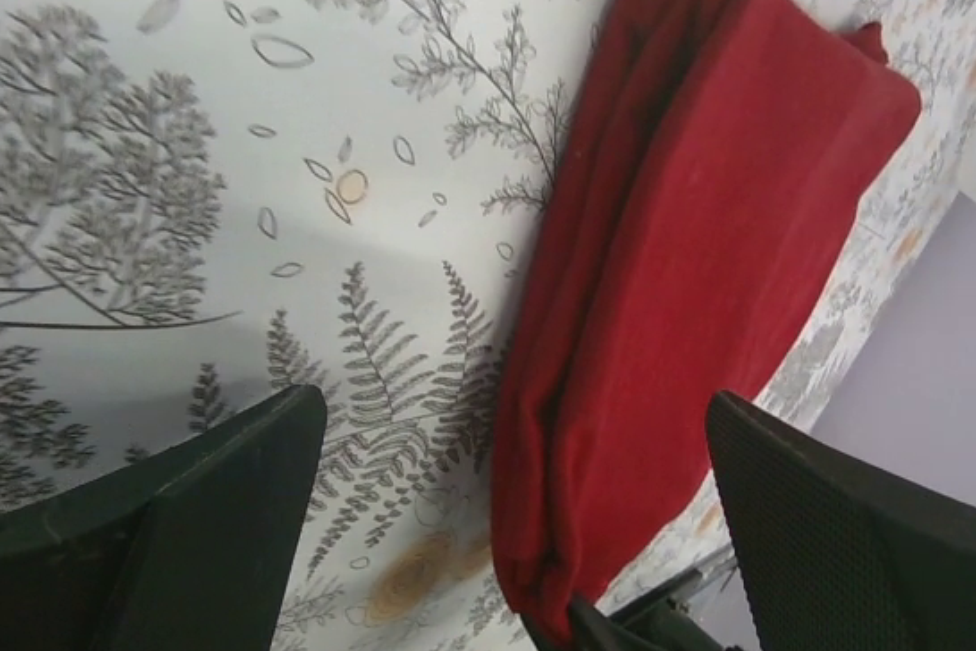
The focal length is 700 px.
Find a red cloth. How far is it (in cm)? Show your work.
Pixel: (737, 126)
Opposite edges: (493, 556), (795, 6)
Apparent span = √((795 − 493)² + (556 − 6)²) = 627 px
Real span ≈ 19.0 cm
Depth = focal length × real span ÷ apparent span = 700 × 19.0 ÷ 627 = 21.2 cm
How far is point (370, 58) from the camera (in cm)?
13.1
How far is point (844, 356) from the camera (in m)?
0.689
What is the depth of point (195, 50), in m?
0.108
